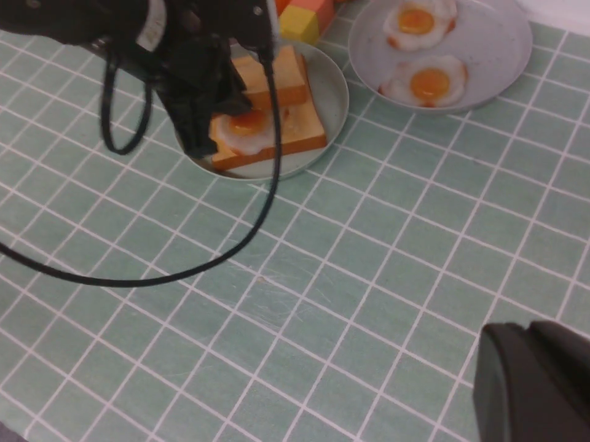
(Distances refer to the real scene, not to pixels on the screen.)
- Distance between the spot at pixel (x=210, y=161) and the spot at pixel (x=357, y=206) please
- approx 16.0 centimetres
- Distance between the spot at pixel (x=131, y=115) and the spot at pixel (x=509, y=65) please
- approx 41.0 centimetres
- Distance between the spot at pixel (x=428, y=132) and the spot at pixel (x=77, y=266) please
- approx 36.9 centimetres
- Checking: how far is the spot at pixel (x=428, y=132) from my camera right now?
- About 55.9 centimetres from the camera.
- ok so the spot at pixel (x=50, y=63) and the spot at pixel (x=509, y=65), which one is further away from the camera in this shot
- The spot at pixel (x=50, y=63) lies farther out.
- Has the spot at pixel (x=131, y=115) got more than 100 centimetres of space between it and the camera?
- no
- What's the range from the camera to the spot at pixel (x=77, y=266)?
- Around 54.2 centimetres.
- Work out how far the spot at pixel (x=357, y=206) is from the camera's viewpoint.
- It's about 52.9 centimetres away.
